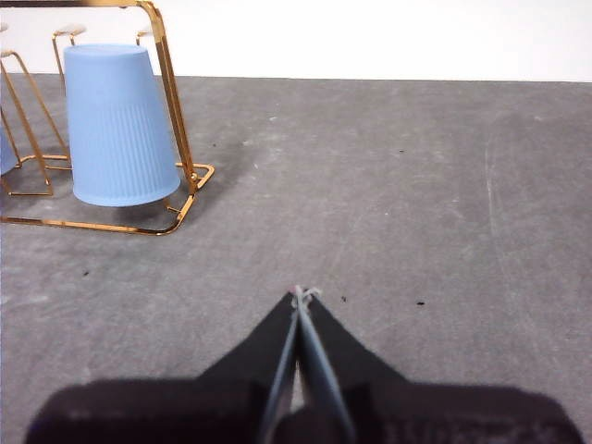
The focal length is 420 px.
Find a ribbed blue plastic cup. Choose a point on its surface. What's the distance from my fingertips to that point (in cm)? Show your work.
Where the fingertips would meet: at (302, 301), depth ~ 13.4 cm
Ribbed blue plastic cup: at (117, 124), depth ~ 29.6 cm
Forward = object depth - fingertip depth = 29.6 - 13.4 = 16.2 cm
Right of the fingertips ~ -13.1 cm
Down from the fingertips ~ -9.4 cm
Total distance = sqrt(forward**2 + right**2 + down**2) = sqrt(16.2**2 + (-13.1)**2 + (-9.4)**2) = 22.9 cm
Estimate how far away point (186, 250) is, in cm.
33.9
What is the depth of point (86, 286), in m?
0.306
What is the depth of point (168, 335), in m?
0.268
